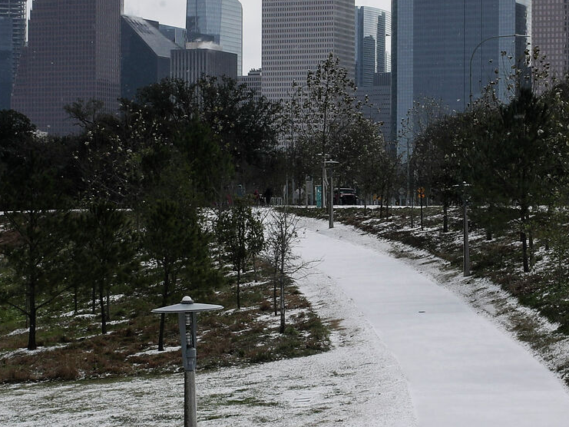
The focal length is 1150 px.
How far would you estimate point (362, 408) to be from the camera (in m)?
27.6

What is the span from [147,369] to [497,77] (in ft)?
130

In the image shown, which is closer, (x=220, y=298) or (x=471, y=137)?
(x=220, y=298)

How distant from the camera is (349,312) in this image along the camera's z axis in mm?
43102

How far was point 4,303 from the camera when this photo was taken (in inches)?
1606

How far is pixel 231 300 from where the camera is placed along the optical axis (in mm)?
48621

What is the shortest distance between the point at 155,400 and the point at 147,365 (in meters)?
6.47

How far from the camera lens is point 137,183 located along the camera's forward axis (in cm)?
7526

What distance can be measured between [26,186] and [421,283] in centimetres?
1831

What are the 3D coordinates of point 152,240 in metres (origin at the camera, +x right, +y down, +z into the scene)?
(-4.76, 0.99, 41.22)

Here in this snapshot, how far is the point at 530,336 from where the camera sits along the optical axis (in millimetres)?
35910

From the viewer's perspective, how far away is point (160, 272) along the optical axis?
43.9m

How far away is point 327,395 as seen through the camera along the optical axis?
97.1ft

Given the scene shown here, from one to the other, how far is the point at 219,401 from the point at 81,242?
543 inches

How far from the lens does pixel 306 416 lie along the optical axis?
27.1 metres

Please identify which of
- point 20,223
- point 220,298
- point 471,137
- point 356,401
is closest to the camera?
point 356,401

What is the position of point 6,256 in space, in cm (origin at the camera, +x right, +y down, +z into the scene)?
(-1018, 159, 4171)

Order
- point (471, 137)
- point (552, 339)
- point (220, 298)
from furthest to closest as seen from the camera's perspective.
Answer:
point (471, 137), point (220, 298), point (552, 339)

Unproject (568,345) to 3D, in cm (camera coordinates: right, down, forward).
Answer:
(810, 377, 3305)

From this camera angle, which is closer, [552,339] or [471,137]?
[552,339]

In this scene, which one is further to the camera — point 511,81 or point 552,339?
point 511,81

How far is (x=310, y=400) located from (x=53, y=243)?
15.3 metres

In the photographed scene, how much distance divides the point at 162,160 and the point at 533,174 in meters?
23.0
